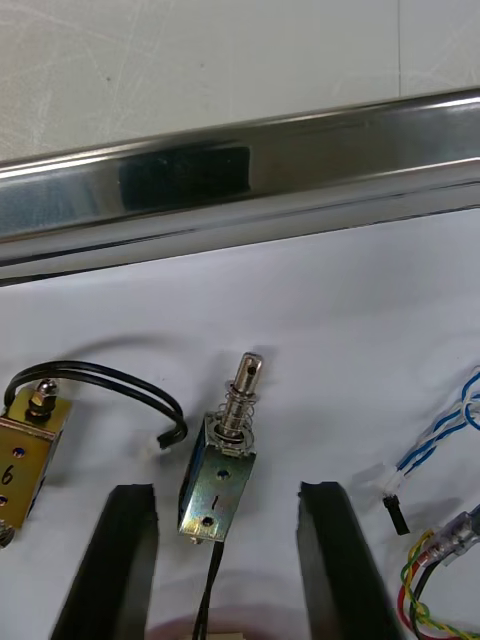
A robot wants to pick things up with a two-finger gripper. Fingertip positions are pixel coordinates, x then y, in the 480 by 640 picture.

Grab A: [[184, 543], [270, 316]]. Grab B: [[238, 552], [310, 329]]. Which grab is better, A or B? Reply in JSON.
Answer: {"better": "A", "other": "slips"}

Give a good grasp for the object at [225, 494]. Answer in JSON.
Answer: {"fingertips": [[149, 462], [282, 449]]}

